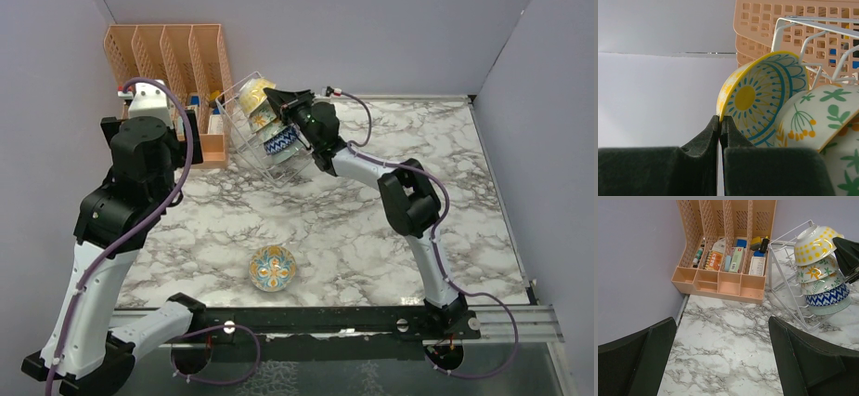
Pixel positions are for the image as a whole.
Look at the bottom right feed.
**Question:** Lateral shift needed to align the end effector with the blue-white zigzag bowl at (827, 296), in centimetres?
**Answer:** Estimate: 26.4 cm to the right.

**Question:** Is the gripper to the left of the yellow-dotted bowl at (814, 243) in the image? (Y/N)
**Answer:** Y

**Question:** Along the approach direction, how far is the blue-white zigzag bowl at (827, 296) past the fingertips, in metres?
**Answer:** About 0.191 m along the axis.

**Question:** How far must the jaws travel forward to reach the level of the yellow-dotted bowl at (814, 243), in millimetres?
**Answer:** Approximately 254 mm.

